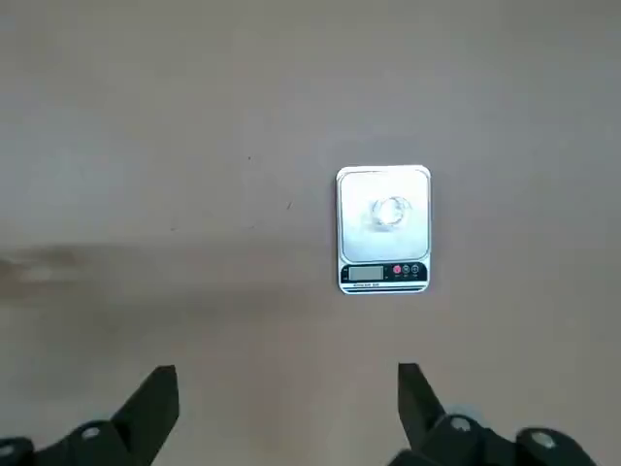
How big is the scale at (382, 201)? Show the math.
True span ≈ 20.1 cm
Opposite edges: (383, 166), (383, 292)
Span in the image = 292 − 166 = 126 px
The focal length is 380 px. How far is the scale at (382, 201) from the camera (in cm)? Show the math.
Depth = focal length × true span ÷ span in the image = 380 × 20.1 ÷ 126 = 60.6 cm
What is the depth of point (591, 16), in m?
0.57
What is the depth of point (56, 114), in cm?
59.8
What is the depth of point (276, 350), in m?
0.64
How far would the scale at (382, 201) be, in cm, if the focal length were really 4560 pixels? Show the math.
Depth = focal length × true span ÷ span in the image = 4560 × 20.1 ÷ 126 = 727.4 cm
